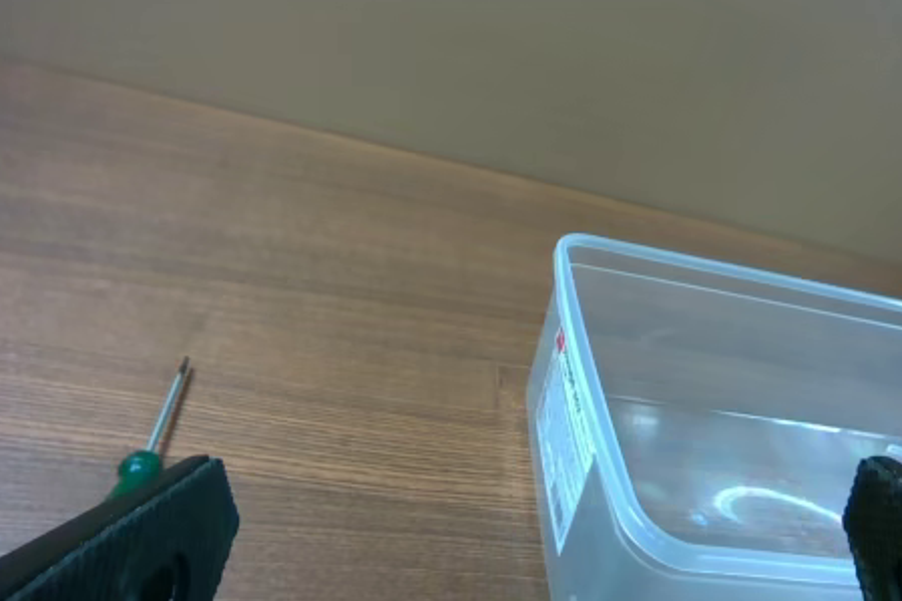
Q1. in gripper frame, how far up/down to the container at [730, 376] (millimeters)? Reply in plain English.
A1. In gripper coordinates, the vertical correction needed to align with the container at [730, 376] is 164 mm down.

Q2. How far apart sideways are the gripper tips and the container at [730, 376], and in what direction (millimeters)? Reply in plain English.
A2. The off-center distance of the container at [730, 376] from the gripper centerline is 110 mm right.

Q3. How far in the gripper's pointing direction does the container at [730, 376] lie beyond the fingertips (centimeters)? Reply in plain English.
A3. Ignoring sideways offset, the container at [730, 376] is ahead of the fingertips along the tool axis by 24.9 cm.

